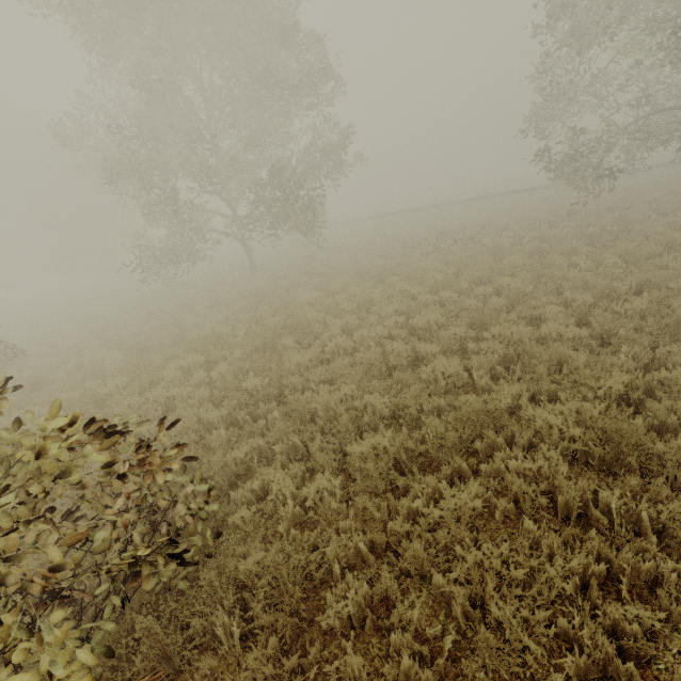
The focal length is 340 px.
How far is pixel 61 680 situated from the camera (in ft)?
7.21

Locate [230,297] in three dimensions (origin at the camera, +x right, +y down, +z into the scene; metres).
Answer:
(-4.76, -1.86, 14.72)

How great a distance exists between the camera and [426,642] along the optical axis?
3.07m

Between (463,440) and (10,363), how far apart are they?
16.8 meters

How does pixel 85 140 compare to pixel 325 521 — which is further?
pixel 85 140

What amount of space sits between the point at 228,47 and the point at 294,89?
3.67m

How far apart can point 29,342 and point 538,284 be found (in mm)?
21037

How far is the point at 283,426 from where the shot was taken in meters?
5.69

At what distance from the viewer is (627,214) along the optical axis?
13.8m

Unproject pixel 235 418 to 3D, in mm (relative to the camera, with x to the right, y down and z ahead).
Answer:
(-2080, 1553, 6758)

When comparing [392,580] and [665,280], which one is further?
[665,280]

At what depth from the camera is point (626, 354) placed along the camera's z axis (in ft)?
19.5

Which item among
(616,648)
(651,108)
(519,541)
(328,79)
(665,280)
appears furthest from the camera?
(651,108)

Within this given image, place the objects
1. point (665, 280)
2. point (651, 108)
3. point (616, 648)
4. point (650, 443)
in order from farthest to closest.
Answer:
point (651, 108) → point (665, 280) → point (650, 443) → point (616, 648)

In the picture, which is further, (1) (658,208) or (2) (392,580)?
(1) (658,208)

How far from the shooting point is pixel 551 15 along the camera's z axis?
13094mm

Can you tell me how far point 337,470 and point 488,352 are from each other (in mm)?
3785

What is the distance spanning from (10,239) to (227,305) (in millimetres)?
33788

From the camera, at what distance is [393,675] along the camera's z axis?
8.80ft

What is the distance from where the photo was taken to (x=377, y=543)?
3.85 m

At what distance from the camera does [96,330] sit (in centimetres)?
1524
